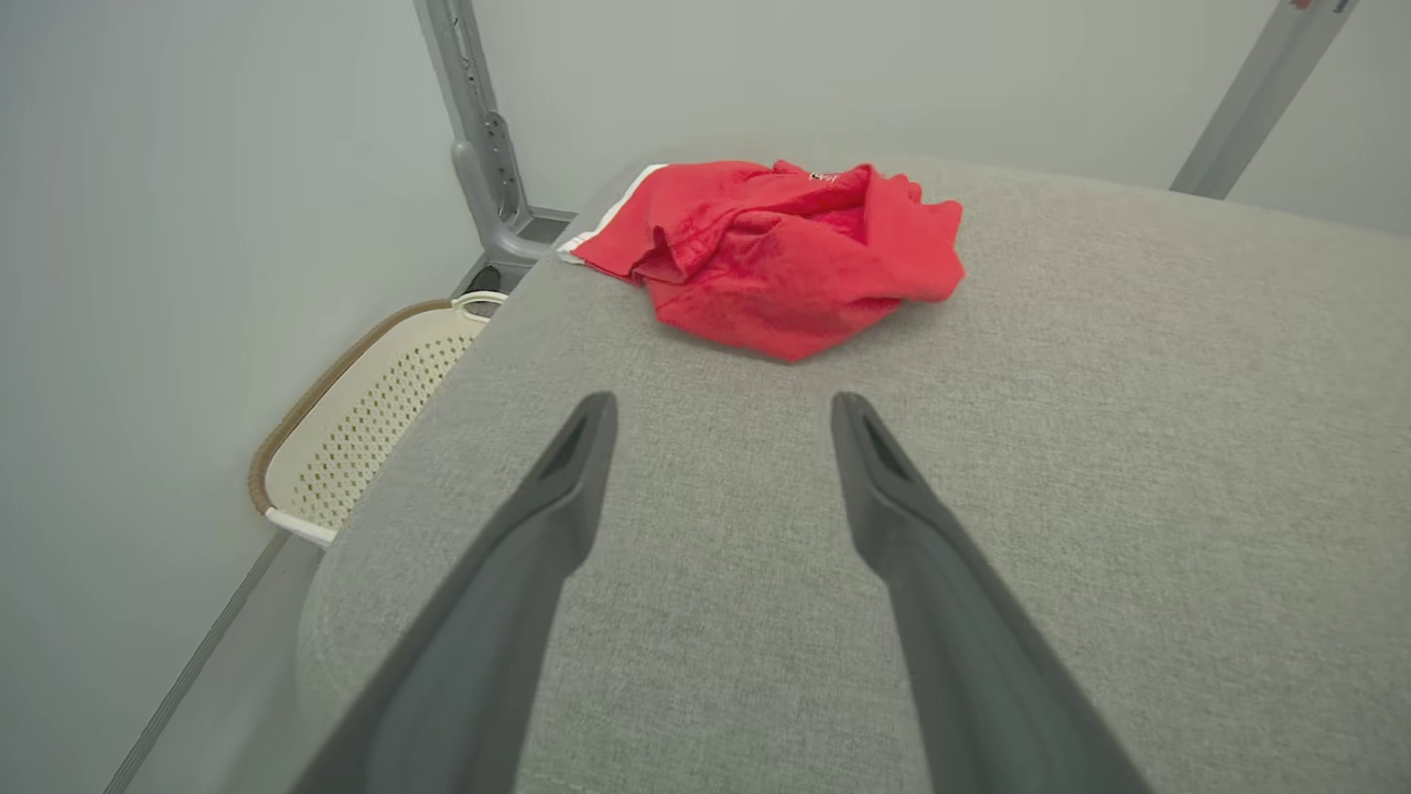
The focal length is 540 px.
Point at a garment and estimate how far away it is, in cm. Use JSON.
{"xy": [776, 255], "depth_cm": 25.0}
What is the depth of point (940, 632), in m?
0.064
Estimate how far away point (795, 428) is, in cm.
25.1
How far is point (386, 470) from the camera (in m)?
0.265
